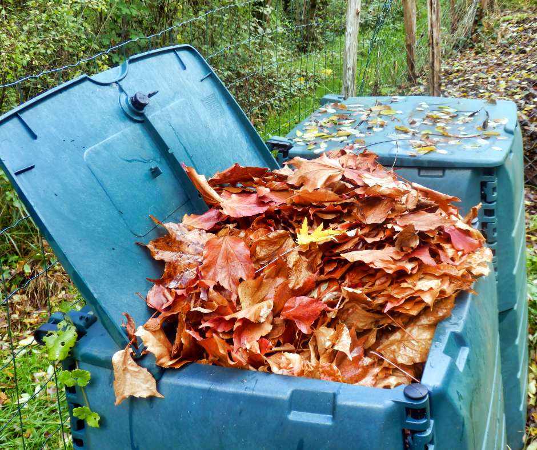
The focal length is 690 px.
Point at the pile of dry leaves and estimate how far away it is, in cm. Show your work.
Position in the image: (311, 272)
Endpoints: (148, 294), (491, 254)
Span in pixels = sqrt((491 - 148)**2 + (294 - 254)**2) = 345 px
Physical span ~ 73.2 cm
Depth = focal length * physical span / span in pixels = 690 * 73.2 / 345 = 146.4 cm
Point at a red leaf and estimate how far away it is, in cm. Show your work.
Position in the image: (179, 253)
Endpoints: (171, 288), (185, 225)
Span in pixels = sqrt((185 - 171)**2 + (288 - 225)**2) = 65 px
Physical span ~ 14.3 cm
Depth = focal length * physical span / span in pixels = 690 * 14.3 / 65 = 151.8 cm
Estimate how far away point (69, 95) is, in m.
1.565
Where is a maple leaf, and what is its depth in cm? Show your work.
Position in the image: (318, 172)
Endpoints: (284, 163), (354, 173)
Span in pixels = sqrt((354 - 284)**2 + (173 - 163)**2) = 71 px
Physical span ~ 17.1 cm
Depth = focal length * physical span / span in pixels = 690 * 17.1 / 71 = 166.2 cm
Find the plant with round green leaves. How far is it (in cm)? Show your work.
Position in the image: (61, 353)
Endpoints: (61, 302), (89, 426)
Span in pixels = sqrt((89 - 61)**2 + (426 - 302)**2) = 127 px
Physical span ~ 25.8 cm
Depth = focal length * physical span / span in pixels = 690 * 25.8 / 127 = 140.2 cm
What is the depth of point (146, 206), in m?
1.605
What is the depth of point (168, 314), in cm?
141.8
